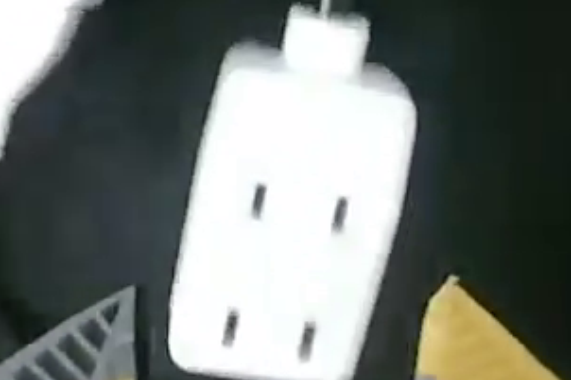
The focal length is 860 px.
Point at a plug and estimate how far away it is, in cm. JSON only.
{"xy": [305, 159], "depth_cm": 11.7}
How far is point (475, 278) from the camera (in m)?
0.147
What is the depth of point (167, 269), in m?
0.147
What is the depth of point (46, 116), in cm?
13.5
